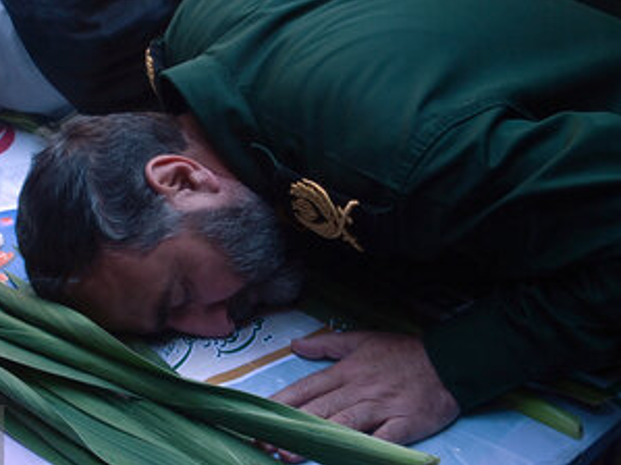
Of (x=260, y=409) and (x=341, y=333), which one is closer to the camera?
(x=260, y=409)

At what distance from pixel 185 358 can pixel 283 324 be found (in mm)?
178

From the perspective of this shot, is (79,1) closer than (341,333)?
No

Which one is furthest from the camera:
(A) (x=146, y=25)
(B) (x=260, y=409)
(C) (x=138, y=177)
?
(A) (x=146, y=25)

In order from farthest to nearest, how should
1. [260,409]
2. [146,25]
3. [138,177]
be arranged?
1. [146,25]
2. [138,177]
3. [260,409]

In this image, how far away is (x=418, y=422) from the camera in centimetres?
114

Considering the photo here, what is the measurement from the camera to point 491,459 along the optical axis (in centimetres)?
111

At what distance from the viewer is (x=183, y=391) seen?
1.09m

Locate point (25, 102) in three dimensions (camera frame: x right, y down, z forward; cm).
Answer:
(-72, -33, 216)

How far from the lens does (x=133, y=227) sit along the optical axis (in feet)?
3.94

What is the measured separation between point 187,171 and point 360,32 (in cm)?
32

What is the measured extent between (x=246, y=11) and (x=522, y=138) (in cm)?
58

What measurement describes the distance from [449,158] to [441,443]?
1.16 feet

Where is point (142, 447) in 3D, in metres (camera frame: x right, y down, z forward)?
(-0.20, 0.25, 1.04)

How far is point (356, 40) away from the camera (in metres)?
1.23

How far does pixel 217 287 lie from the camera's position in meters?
1.27

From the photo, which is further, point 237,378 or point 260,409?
point 237,378

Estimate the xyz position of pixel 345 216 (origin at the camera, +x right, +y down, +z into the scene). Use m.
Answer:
(0.04, -0.02, 1.19)

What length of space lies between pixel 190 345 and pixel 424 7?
0.60m

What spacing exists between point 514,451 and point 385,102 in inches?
17.9

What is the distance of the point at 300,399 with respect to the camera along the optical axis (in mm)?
1177

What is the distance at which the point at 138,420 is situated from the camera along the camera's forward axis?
1.09 metres

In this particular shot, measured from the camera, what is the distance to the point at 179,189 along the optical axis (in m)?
1.28
